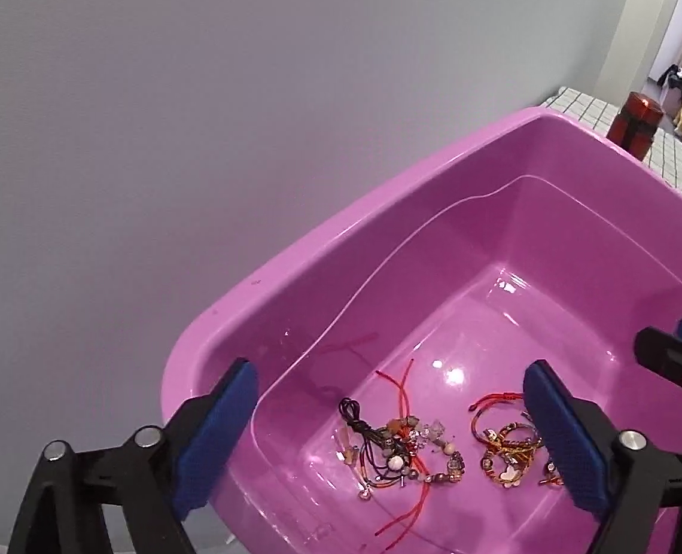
The estimated depth of pixel x=498, y=25 from the camera is 13.9 inches.
For pixel x=201, y=255 versus pixel x=564, y=424, closer to the camera is pixel x=564, y=424.
Pixel x=564, y=424 and pixel x=201, y=255 sit about 9.6 inches from each other.
The distance of pixel x=498, y=25 from pixel x=481, y=417 is about 17.9 inches.
The depth of pixel x=375, y=292 is 8.8 inches.
